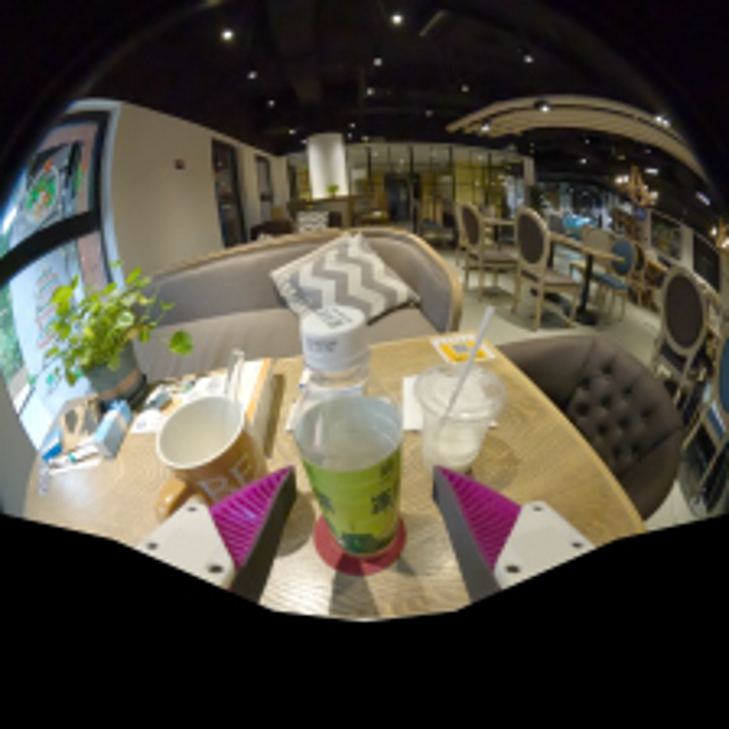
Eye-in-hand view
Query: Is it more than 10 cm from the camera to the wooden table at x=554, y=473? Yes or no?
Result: yes
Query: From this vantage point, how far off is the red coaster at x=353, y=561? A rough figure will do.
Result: 22 cm
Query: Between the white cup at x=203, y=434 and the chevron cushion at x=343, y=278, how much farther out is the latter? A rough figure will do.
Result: 88 cm
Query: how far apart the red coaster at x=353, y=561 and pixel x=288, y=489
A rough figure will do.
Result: 15 cm
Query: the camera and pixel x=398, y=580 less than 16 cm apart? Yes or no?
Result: no
